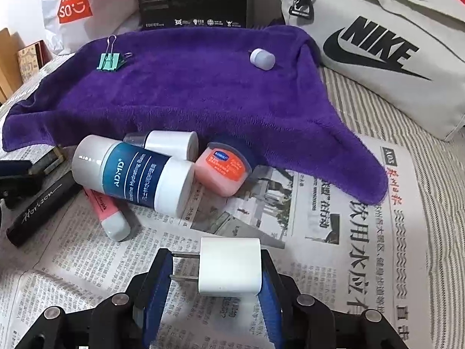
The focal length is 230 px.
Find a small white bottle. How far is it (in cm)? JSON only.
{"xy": [139, 176], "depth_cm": 12.5}
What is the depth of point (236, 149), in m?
0.152
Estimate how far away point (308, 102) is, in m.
0.178
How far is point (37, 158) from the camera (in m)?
0.194
